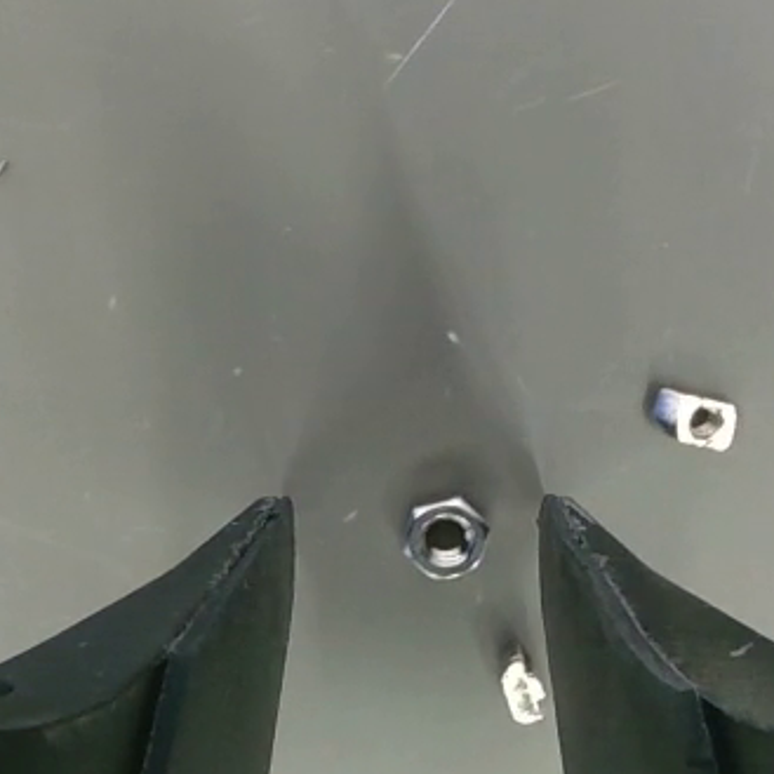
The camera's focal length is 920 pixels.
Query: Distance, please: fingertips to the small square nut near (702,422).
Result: About 50 millimeters straight-line.
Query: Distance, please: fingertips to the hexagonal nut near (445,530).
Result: About 8 millimeters straight-line.
